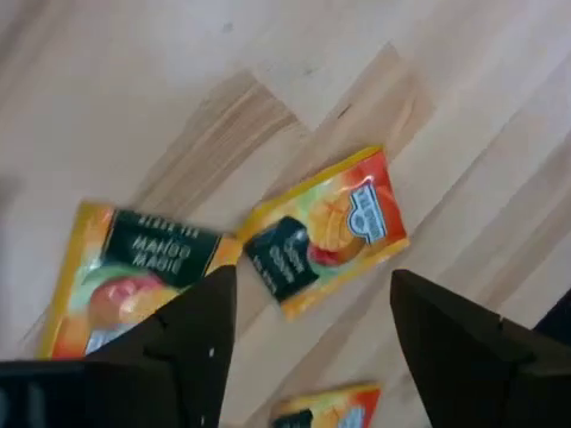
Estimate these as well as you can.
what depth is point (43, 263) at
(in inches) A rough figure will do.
It's about 6 inches away.
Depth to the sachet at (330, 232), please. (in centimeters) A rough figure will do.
The sachet at (330, 232) sits about 19 centimeters away.
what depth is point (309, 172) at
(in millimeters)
It's roughly 175 millimeters from the lens.
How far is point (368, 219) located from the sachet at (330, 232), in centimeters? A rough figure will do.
Around 2 centimeters.
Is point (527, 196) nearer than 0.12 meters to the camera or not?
no
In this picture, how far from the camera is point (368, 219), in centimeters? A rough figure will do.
Depth: 19 centimeters.
